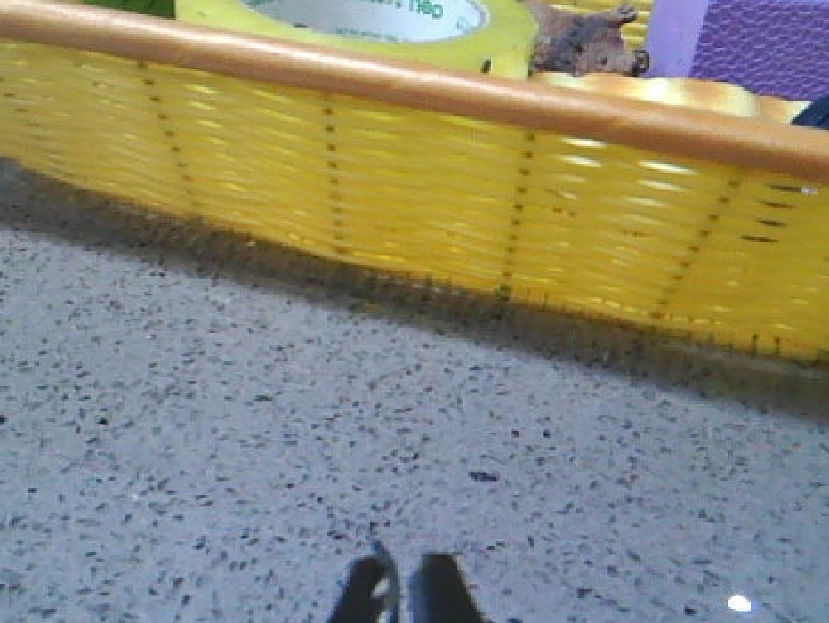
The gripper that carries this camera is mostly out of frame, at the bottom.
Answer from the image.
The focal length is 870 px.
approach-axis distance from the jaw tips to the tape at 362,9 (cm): 24.0
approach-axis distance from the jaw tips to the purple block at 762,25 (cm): 22.6
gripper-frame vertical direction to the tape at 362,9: up
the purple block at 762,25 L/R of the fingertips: right
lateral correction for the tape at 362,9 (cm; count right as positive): -1.1
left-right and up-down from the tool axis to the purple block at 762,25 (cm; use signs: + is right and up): (12.7, 7.9)
